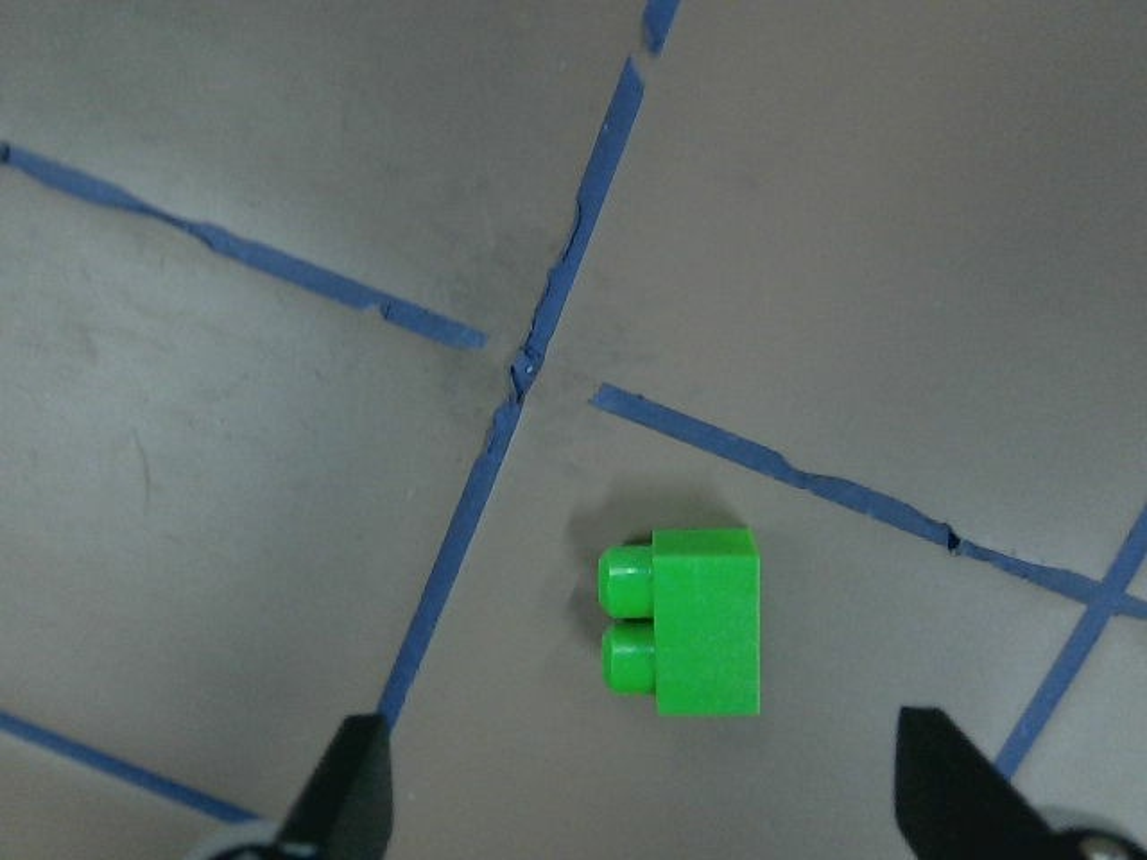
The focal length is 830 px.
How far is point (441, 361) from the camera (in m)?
0.313
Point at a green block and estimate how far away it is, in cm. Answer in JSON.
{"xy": [692, 620], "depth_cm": 29.2}
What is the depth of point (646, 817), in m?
0.348
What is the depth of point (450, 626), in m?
0.337
